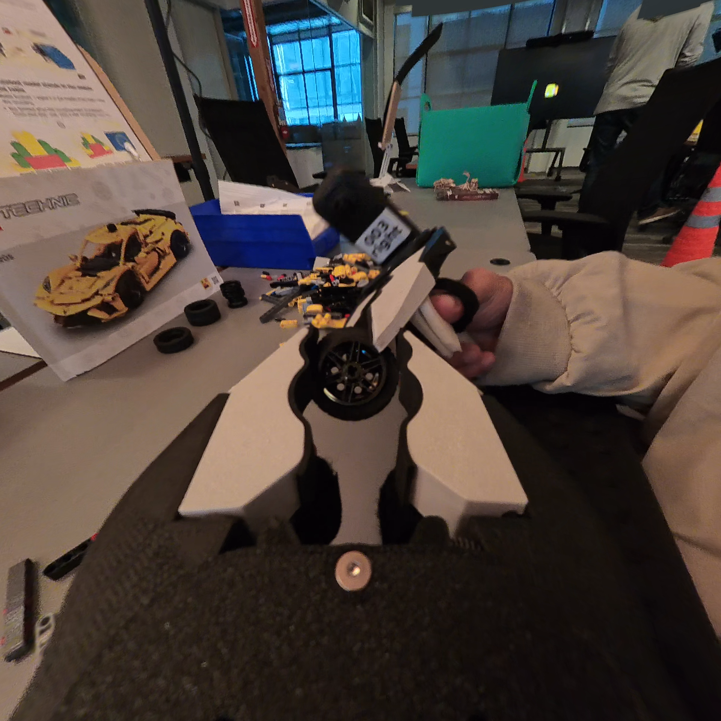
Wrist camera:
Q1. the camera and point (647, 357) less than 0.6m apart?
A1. yes

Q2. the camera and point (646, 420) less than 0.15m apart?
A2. no

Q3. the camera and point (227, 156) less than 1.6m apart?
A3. yes

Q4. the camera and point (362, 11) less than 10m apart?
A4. yes

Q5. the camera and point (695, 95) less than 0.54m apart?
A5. no

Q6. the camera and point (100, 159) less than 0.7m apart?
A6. yes

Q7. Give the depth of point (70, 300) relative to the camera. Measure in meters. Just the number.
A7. 0.330

